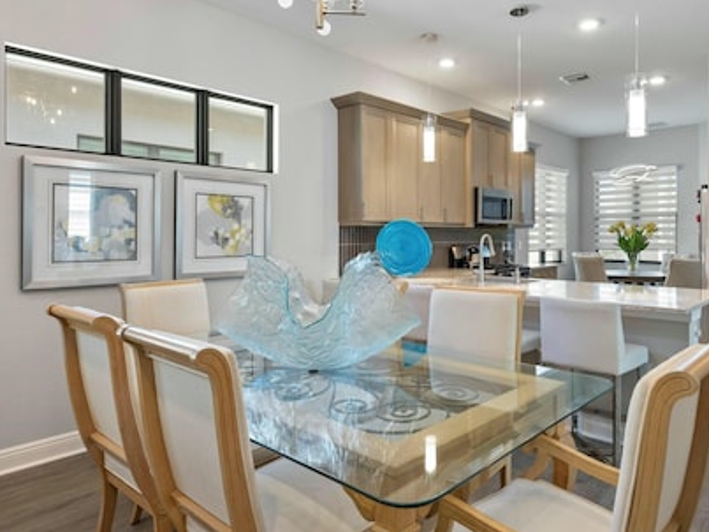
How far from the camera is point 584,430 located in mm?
3075

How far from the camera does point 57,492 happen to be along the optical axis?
268 centimetres

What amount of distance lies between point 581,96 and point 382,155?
8.86ft

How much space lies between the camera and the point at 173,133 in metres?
3.47

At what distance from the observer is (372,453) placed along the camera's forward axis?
4.36 feet

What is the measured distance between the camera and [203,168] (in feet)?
11.7

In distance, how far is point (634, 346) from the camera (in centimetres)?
270

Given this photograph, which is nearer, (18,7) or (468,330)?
(468,330)

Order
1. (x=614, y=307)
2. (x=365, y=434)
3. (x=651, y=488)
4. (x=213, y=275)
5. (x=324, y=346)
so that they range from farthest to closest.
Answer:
(x=213, y=275) > (x=614, y=307) > (x=324, y=346) > (x=365, y=434) > (x=651, y=488)

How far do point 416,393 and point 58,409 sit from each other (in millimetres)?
2285

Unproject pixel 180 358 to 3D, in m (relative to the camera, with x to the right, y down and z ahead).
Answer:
(-0.37, 0.20, 1.18)

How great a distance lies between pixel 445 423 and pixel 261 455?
40.8 inches

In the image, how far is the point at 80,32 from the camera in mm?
2986

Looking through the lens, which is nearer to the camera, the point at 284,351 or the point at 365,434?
the point at 365,434

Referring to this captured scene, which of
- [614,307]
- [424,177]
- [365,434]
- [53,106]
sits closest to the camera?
[365,434]

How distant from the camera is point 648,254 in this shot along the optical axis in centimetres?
719

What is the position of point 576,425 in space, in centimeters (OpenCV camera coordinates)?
(138, 98, 312)

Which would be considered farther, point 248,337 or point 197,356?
point 248,337

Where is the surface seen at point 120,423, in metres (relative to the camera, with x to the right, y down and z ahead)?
(-0.67, 0.45, 1.58)

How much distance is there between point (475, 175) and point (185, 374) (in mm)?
4534

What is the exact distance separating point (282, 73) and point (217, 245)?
1450 mm

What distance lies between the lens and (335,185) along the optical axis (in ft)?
14.4

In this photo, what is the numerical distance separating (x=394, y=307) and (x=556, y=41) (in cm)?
308
